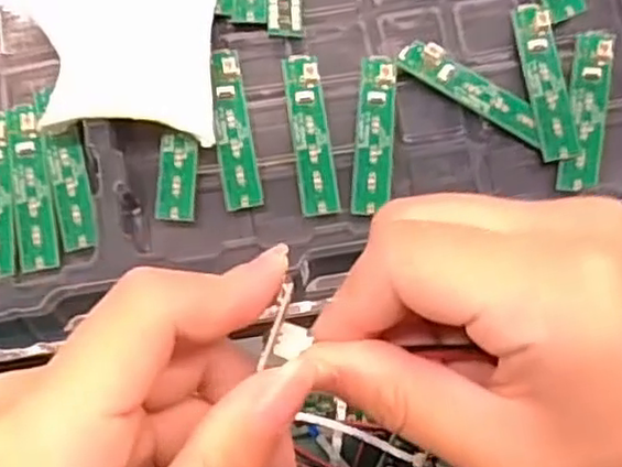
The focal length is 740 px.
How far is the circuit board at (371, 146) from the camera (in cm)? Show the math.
Opposite edges: (380, 56), (370, 216)
Actual size ≈ 7.6 cm
Apparent size = √((380 - 370)² + (216 - 56)²) = 160 px
Depth = focal length × actual size / apparent size = 740 × 7.6 / 160 = 35.1 cm
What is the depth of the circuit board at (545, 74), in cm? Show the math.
Opposite edges: (527, 4), (562, 161)
Actual size ≈ 7.7 cm
Apparent size = √((562 - 527)² + (161 - 4)²) = 161 px
Depth = focal length × actual size / apparent size = 740 × 7.7 / 161 = 35.4 cm
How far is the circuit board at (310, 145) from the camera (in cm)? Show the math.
Opposite edges: (298, 55), (322, 216)
Actual size ≈ 7.8 cm
Apparent size = √((322 - 298)² + (216 - 55)²) = 163 px
Depth = focal length × actual size / apparent size = 740 × 7.8 / 163 = 35.4 cm
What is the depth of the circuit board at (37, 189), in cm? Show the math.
Opposite edges: (23, 105), (41, 272)
Actual size ≈ 7.9 cm
Apparent size = √((41 - 23)² + (272 - 105)²) = 168 px
Depth = focal length × actual size / apparent size = 740 × 7.9 / 168 = 34.8 cm
